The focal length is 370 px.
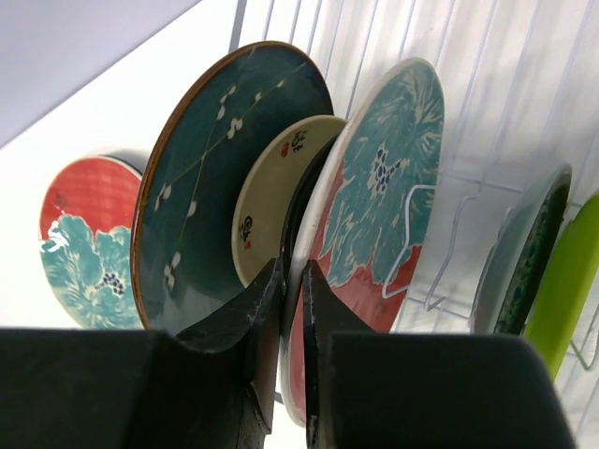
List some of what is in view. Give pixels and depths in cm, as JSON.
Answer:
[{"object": "dark teal plate", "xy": [215, 178], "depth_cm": 22.2}, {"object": "dark green plate", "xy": [524, 253], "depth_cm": 17.5}, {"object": "lime plate", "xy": [571, 271], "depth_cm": 17.1}, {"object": "red-and-teal plate", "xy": [384, 187], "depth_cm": 21.7}, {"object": "cream plate", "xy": [276, 197], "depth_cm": 25.2}]

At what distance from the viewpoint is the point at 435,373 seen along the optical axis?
0.103 feet

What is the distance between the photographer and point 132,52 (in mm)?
431

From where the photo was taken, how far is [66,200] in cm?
45.0

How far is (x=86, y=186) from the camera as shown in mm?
437

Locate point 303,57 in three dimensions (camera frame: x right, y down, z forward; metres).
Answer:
(-0.003, -0.106, 0.237)

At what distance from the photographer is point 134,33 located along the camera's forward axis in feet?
1.328

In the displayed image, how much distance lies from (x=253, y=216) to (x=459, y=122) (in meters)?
0.193

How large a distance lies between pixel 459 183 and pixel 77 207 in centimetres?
43.6

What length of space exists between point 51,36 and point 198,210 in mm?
311

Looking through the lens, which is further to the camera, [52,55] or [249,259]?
[52,55]

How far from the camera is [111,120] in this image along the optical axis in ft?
1.480

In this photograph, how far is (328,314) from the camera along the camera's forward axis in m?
0.088

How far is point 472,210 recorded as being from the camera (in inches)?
12.13

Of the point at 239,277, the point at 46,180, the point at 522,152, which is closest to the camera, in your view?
the point at 239,277

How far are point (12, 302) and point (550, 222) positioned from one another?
699 millimetres

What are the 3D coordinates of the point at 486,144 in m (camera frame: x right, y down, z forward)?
(0.147, -0.064, 0.301)

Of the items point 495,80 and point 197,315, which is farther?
point 495,80
